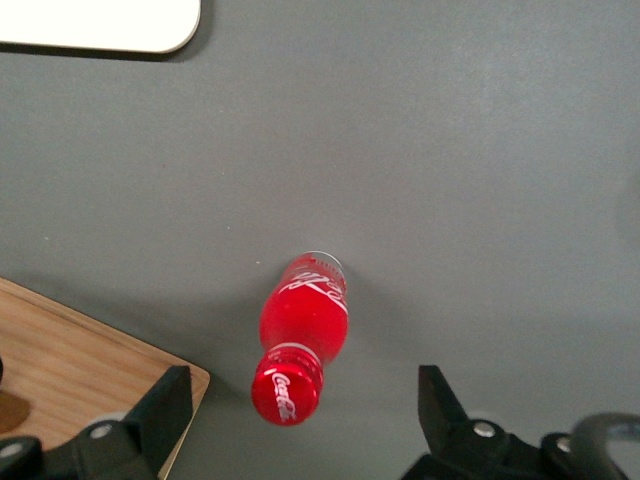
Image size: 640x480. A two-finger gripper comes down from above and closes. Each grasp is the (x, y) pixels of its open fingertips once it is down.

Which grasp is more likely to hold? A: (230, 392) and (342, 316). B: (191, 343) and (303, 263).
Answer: A

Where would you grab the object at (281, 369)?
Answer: [[240, 353], [342, 374]]

